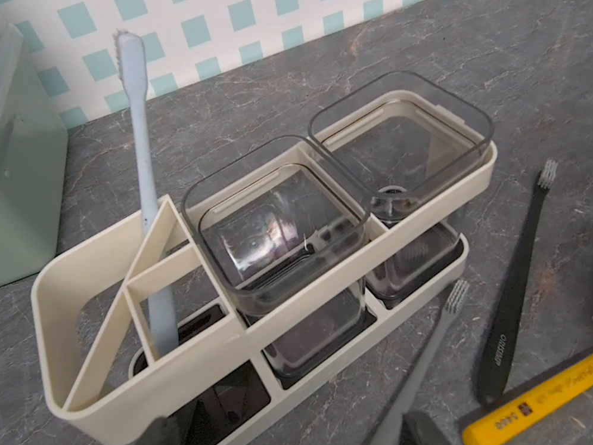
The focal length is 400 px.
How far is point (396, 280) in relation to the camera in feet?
0.809

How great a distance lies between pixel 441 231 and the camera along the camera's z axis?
0.856ft

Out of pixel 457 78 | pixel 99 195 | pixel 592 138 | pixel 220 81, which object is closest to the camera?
pixel 592 138

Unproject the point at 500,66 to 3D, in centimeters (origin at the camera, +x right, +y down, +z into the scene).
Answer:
(21.0, -15.1, 41.4)

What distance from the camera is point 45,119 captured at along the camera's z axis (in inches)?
14.78

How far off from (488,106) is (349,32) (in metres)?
0.205

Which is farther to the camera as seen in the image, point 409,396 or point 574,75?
point 574,75

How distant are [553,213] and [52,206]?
1.324ft

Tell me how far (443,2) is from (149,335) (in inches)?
20.80

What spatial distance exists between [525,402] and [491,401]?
0.055 feet

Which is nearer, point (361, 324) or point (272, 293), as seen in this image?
point (272, 293)

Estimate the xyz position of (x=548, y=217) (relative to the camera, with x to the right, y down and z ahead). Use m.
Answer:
(0.183, -0.004, 0.295)

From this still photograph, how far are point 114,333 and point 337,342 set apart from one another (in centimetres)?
12.5

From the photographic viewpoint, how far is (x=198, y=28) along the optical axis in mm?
481

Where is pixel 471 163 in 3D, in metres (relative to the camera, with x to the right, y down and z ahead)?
(0.089, -0.028, 0.205)

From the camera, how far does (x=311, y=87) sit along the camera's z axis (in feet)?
1.440

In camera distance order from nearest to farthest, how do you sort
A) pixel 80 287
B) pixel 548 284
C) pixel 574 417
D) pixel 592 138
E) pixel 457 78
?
1. pixel 80 287
2. pixel 574 417
3. pixel 548 284
4. pixel 592 138
5. pixel 457 78

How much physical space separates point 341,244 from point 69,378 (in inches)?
4.86

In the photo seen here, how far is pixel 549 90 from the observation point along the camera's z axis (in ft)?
1.242

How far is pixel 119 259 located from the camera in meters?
0.202

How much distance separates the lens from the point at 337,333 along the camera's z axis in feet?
0.773

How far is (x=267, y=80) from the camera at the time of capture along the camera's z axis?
1.512ft

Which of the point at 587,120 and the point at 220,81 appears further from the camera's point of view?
the point at 220,81
